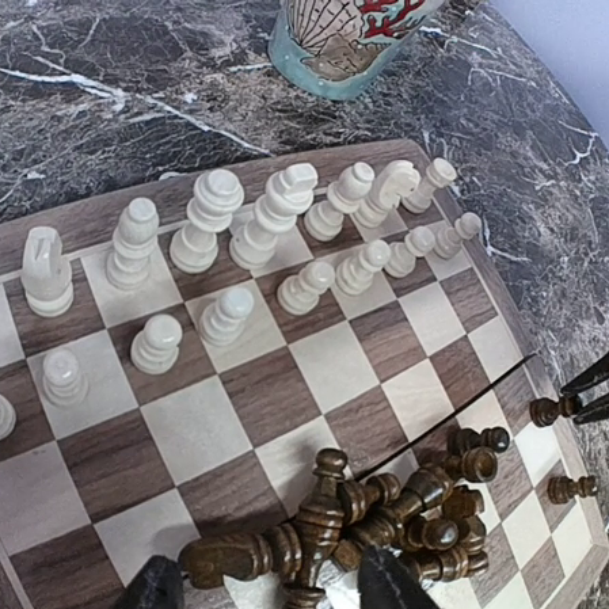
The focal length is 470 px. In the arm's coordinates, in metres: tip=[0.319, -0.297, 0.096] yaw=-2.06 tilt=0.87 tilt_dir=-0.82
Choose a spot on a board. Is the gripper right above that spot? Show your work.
Board: pixel (45, 518)
Spot straight below the gripper: (219, 555)
Gap right in the picture ≈ -0.054 m
Gap up in the picture ≈ 0.008 m
Picture right, in the arm's axes = (cos(yaw), sin(yaw)) = (cos(-2.06), sin(-2.06)) = (-0.470, -0.883)
Picture up, in the arm's axes = (-sin(yaw), cos(yaw)) = (0.883, -0.470)
Move = gap right * picture right + gap up * picture up = -0.054 * (-0.470, -0.883) + 0.008 * (0.883, -0.470) = (0.032, 0.044) m
New position = tip + move = (0.319, -0.297) + (0.032, 0.044) = (0.351, -0.253) m
Distance to move = sqrt(0.032^2 + 0.044^2) = 0.054 m
Lined up (within 0.02 m)? 0.054 >= 0.02, so no
